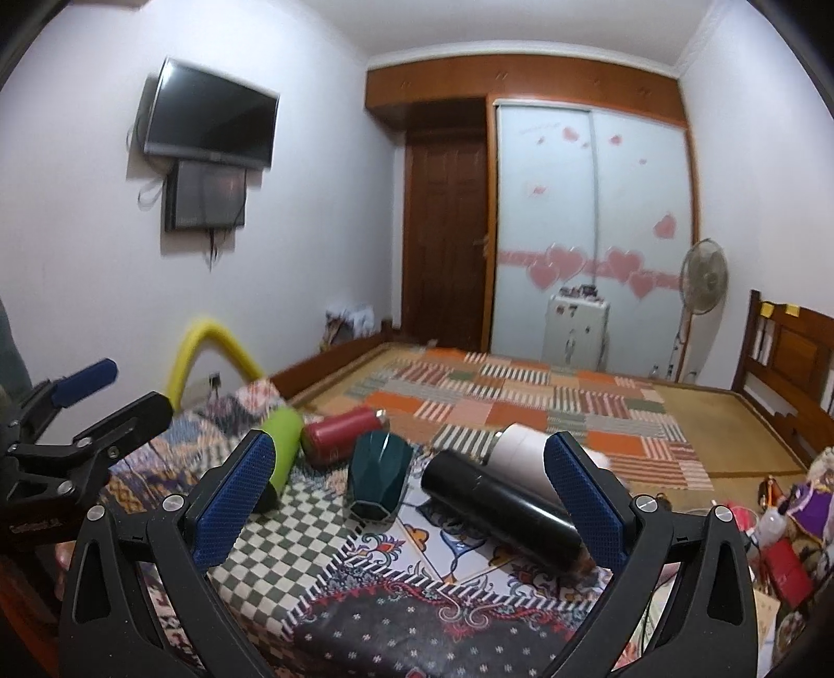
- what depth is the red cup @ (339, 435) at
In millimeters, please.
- 406 mm
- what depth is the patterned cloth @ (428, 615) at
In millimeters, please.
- 195 mm
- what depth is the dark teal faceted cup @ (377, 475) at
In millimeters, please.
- 312 mm
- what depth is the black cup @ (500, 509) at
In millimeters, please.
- 264 mm
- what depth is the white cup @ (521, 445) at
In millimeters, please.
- 326 mm
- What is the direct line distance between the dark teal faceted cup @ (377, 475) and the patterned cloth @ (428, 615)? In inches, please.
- 6.0 in
